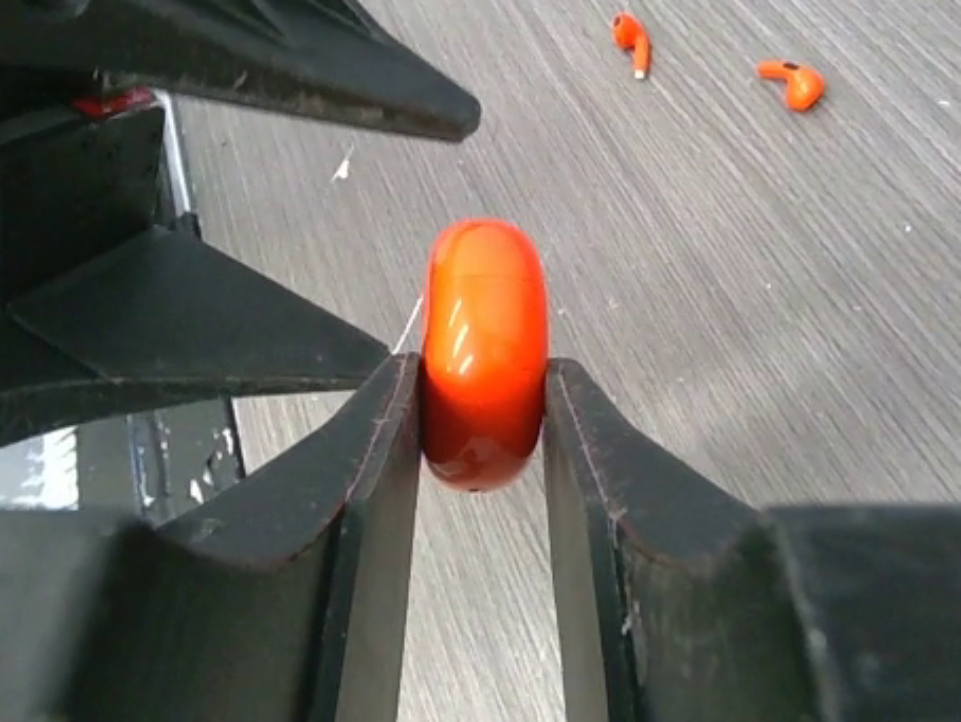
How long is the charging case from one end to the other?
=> ~1.8 inches
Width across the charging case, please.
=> ~0.8 inches
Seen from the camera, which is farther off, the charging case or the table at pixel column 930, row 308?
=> the table
